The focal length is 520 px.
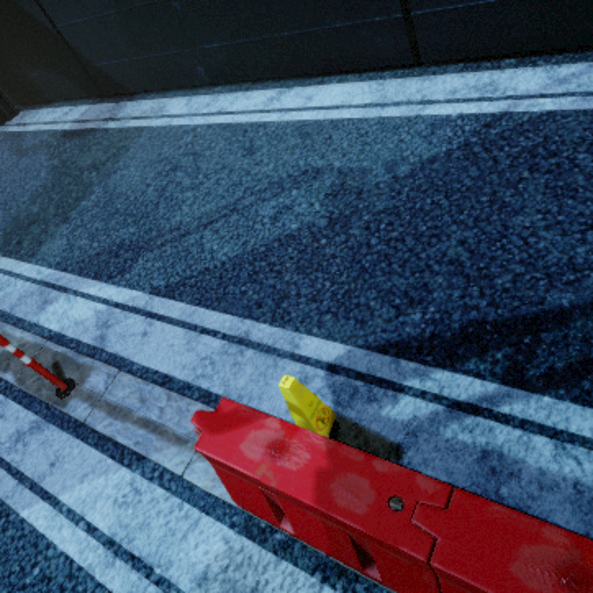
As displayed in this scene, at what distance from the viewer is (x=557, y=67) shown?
519 centimetres

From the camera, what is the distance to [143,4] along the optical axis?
7.06 meters

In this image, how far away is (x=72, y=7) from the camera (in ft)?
25.3

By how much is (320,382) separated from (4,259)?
17.4 feet

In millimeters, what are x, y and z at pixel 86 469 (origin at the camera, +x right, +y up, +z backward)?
(-1747, -1416, -4266)

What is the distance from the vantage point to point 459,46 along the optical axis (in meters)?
5.65

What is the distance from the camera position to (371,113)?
5.88 m

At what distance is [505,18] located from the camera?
522cm

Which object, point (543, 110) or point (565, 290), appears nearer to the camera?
point (565, 290)

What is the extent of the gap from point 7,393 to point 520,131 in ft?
18.4

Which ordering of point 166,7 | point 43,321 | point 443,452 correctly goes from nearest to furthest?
point 443,452 < point 43,321 < point 166,7

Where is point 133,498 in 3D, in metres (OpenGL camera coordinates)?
(-1.24, -1.52, -3.94)

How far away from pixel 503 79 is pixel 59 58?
754 cm

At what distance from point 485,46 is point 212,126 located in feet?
11.5

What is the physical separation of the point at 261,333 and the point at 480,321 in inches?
68.3

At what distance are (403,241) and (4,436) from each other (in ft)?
13.5

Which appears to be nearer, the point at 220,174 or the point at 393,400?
the point at 393,400

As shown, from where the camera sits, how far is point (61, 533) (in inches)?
156

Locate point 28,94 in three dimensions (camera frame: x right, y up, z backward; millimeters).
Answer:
(-5623, 4241, -10392)

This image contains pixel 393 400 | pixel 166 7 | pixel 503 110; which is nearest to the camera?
pixel 393 400

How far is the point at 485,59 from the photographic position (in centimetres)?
571

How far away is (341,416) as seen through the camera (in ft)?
12.3

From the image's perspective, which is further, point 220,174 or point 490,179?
point 220,174
